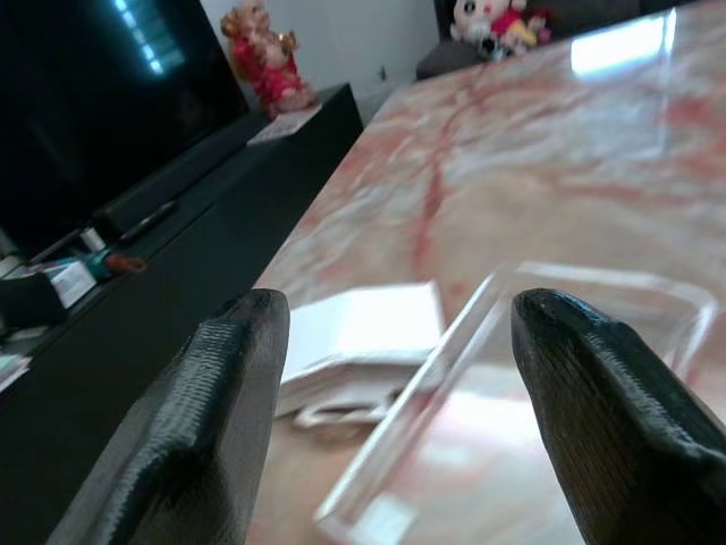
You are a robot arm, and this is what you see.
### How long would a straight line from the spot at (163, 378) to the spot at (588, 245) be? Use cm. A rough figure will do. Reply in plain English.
The spot at (588, 245) lies at a distance from the spot at (163, 378) of about 29 cm.

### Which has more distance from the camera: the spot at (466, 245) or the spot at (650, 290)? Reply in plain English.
Of the spot at (650, 290) and the spot at (466, 245), the one farther from the camera is the spot at (466, 245).

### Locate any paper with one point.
(363, 341)

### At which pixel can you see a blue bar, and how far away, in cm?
This photo doesn't show any blue bar.

